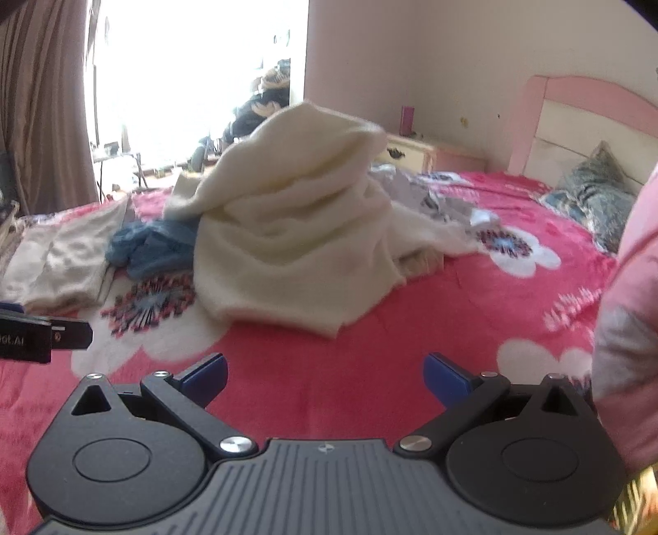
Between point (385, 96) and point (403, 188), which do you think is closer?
point (403, 188)

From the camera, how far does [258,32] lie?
231.2cm

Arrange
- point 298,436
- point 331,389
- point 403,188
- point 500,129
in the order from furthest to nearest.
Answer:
point 500,129 → point 403,188 → point 331,389 → point 298,436

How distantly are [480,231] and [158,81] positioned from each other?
3.137 meters

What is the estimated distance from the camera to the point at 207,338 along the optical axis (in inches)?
11.70

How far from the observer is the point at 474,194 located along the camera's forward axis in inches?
31.85

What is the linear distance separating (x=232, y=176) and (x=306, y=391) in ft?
0.891

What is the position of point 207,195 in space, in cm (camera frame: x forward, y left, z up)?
(37.6, 15.8, 11.6)

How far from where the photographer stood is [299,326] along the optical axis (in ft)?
1.009

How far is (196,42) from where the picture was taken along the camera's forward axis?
2.124 m

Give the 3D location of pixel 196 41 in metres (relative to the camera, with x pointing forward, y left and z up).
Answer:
(2.121, 1.279, 2.368)

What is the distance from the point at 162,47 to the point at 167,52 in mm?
76

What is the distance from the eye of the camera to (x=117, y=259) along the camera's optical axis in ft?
1.261

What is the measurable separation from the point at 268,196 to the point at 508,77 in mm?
1469

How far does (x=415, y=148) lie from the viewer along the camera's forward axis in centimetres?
128.7

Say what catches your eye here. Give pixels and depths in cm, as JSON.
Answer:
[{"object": "cream garment", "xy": [287, 230], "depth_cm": 34.7}]

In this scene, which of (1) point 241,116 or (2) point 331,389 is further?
(1) point 241,116

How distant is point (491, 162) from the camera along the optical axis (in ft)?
4.327
